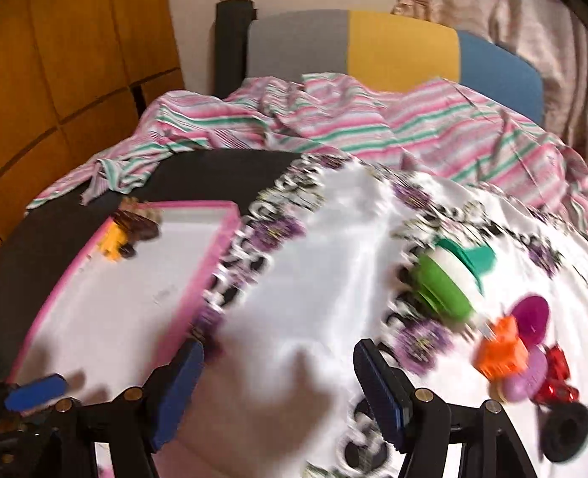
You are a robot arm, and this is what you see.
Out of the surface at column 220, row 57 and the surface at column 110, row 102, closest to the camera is the surface at column 110, row 102.
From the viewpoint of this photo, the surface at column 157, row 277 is 24.2 cm away.
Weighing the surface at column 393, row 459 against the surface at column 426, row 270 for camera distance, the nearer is the surface at column 393, row 459.
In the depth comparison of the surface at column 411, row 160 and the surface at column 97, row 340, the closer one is the surface at column 97, row 340.
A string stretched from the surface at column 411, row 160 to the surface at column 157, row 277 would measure 53.3 cm.
